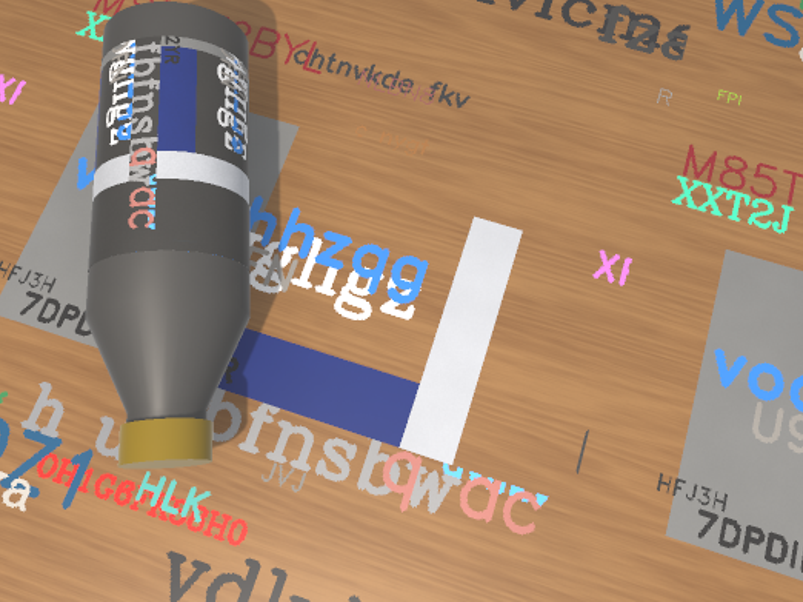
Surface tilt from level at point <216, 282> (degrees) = 50°
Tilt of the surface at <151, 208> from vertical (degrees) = 87°
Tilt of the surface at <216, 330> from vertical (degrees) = 29°
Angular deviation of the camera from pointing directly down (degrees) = 15°
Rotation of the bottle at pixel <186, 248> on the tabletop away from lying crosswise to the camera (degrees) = 86°
